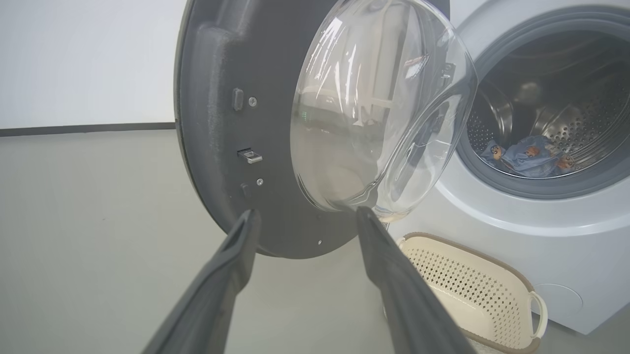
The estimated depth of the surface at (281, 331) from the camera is 505 millimeters.
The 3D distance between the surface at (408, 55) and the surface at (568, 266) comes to 570 millimeters.
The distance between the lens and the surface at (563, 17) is 343 millimeters.
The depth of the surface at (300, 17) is 196 millimeters.
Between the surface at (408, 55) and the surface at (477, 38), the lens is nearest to the surface at (408, 55).
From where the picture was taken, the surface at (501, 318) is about 518 millimeters away.
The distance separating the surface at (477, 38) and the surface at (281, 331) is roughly 689 millimeters.
